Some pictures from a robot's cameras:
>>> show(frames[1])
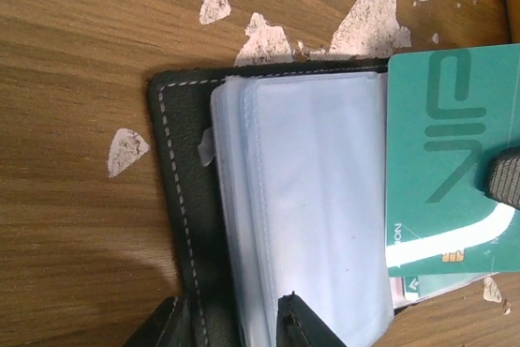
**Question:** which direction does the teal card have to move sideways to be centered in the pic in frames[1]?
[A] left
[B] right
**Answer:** A

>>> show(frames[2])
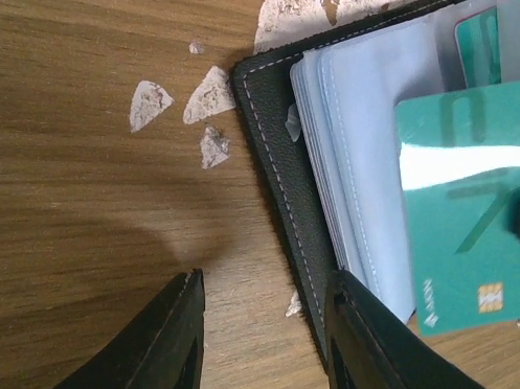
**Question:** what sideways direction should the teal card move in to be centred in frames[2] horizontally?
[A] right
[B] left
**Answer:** B

